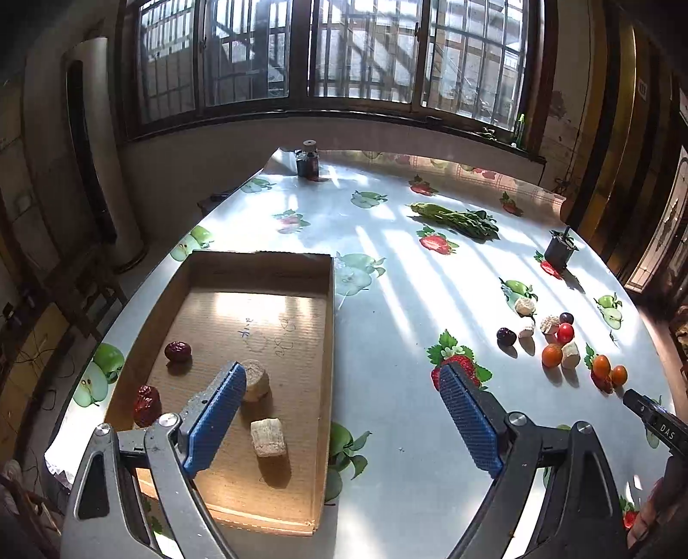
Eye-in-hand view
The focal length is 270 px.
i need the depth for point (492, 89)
91.5 centimetres.
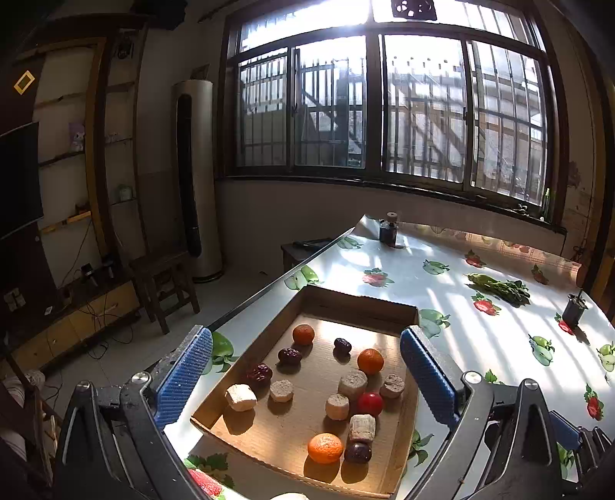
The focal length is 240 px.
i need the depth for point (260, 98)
156.5 centimetres.
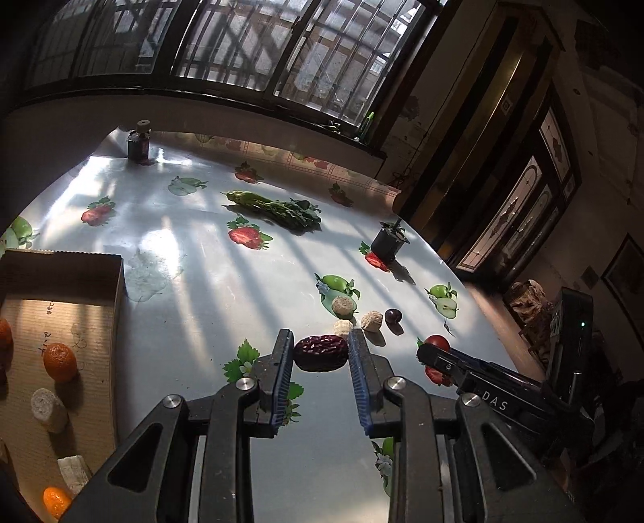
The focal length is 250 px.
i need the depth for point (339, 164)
130.2 centimetres.
